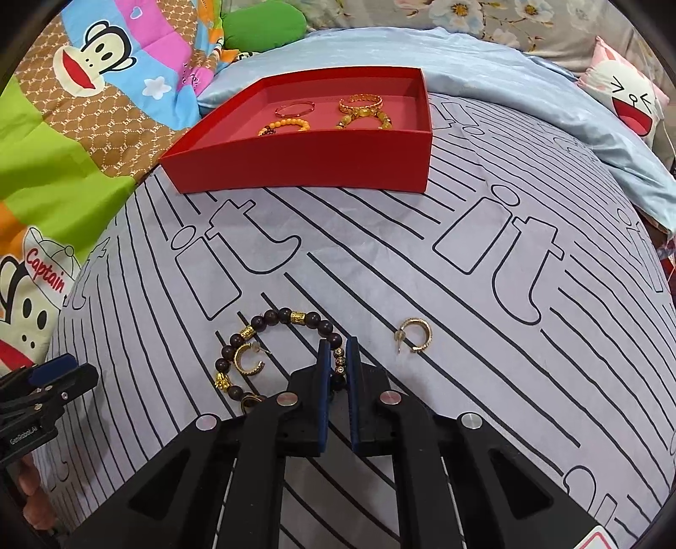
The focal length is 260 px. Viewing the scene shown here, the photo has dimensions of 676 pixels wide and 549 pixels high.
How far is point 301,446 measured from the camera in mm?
62

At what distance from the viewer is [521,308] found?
12.4 centimetres

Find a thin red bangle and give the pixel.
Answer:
(295, 109)

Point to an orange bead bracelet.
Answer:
[284, 126]

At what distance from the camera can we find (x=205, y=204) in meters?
0.210

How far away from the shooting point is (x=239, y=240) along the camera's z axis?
0.177m

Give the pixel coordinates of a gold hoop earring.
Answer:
[249, 359]

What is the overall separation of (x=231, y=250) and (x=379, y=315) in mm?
111

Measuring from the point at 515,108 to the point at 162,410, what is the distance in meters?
0.541

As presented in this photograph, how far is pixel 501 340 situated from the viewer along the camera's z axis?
0.117 meters

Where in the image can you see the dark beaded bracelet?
(270, 338)

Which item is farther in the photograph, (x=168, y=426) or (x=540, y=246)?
(x=540, y=246)

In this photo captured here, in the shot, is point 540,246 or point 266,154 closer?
point 540,246

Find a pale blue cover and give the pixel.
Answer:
(485, 55)

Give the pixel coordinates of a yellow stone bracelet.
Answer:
[365, 119]

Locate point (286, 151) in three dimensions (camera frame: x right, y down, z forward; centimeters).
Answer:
(-3.8, -9.5, 16.7)

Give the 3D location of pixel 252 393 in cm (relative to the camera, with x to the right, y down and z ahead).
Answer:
(-4.4, 5.6, 12.1)

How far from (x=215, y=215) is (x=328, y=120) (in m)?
0.178

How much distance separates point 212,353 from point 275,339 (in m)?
0.040

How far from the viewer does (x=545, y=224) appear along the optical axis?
151 mm

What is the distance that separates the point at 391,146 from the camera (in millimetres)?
149

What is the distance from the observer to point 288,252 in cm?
16.4

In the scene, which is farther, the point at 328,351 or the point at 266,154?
the point at 266,154
